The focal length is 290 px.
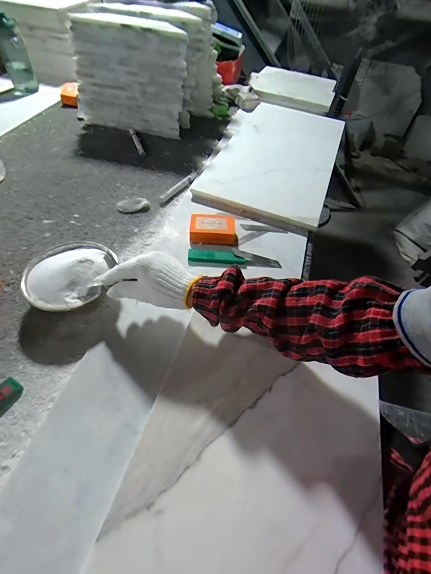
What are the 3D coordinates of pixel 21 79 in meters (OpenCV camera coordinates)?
(-0.661, -0.708, 0.975)

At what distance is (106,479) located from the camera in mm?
338

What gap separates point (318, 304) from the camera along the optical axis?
1.098 feet

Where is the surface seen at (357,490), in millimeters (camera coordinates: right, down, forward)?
(171, 244, 343)

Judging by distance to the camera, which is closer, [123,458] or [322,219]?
[123,458]

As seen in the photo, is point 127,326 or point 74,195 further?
point 74,195

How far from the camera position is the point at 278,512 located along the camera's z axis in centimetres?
32.7

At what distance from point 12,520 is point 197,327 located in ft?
1.01

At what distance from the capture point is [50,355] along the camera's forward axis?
43.4 centimetres

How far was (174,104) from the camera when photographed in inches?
32.21

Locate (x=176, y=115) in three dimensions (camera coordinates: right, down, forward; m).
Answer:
(-0.114, -0.506, 0.842)

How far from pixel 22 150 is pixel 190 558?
0.96 metres

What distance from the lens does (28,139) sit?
818mm

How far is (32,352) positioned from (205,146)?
2.397ft

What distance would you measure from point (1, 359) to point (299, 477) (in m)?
0.45

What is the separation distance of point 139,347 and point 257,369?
0.603 feet

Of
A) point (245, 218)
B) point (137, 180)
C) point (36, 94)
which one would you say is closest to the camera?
point (245, 218)

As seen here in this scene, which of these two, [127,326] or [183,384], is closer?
[183,384]

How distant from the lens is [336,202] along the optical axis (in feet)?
6.70

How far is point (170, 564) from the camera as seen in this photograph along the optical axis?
29.4 centimetres

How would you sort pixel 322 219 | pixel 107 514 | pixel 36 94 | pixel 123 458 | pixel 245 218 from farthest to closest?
pixel 322 219 → pixel 36 94 → pixel 245 218 → pixel 123 458 → pixel 107 514

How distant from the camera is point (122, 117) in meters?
0.87

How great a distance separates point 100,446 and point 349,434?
324mm
